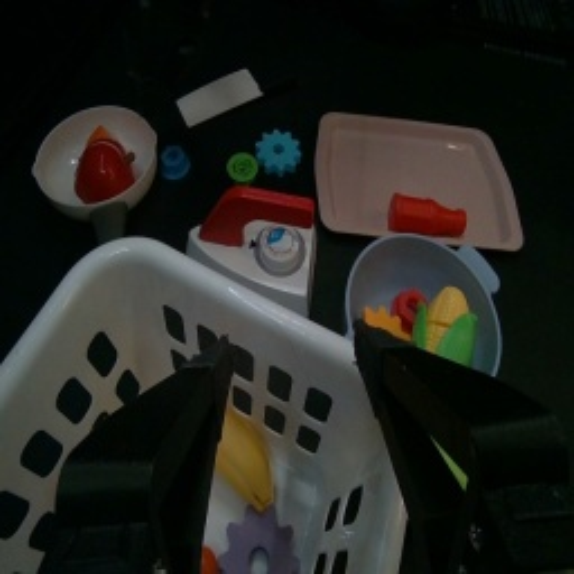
How far away from the viewer does pixel <216, 102> sit? Measure in millimetres. Digits only.
Answer:
435
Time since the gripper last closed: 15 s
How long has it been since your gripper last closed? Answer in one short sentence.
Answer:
It has been 15 seconds since my gripper last closed.
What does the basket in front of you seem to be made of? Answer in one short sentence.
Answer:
The basket seems to be made of white plastic.
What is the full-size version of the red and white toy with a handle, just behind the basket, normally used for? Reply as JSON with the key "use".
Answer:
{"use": "ironing clothes"}
How much farther from the viewer is pixel <238, 63> than the purple cog-shaped toy near <261, 541>? Measure in millimetres. Digits only.
Answer:
248
Camera distance of pixel <214, 510>? Measure in millimetres. Digits only.
Answer:
238
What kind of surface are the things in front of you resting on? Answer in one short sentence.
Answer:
They are resting on a dark, nearly black surface.
